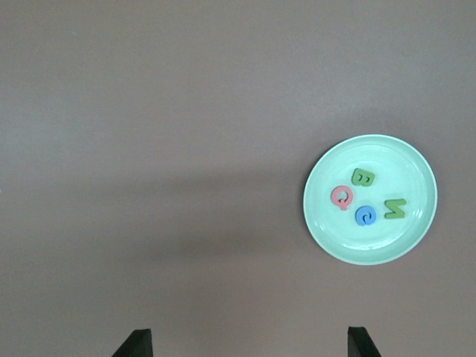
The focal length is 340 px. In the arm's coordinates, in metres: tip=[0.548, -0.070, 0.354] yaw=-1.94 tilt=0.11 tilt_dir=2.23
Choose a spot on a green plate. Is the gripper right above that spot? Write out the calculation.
Green plate: pixel (370, 196)
Going straight down, the gripper lands at: (276, 199)
Gap right in the picture ≈ 0.144 m
Gap up in the picture ≈ 0.004 m
Picture right, in the arm's axes = (cos(yaw), sin(yaw)) = (cos(-1.94), sin(-1.94)) = (-0.361, -0.933)
Picture up, in the arm's axes = (-sin(yaw), cos(yaw)) = (0.933, -0.361)
Move = gap right * picture right + gap up * picture up = 0.144 * (-0.361, -0.933) + 0.004 * (0.933, -0.361) = (-0.048, -0.136) m
New position = tip + move = (0.548, -0.070) + (-0.048, -0.136) = (0.500, -0.206) m
Distance to move = sqrt((-0.048)^2 + (-0.136)^2) = 0.144 m
Lined up (within 0.02 m)? 0.144 >= 0.02, so no
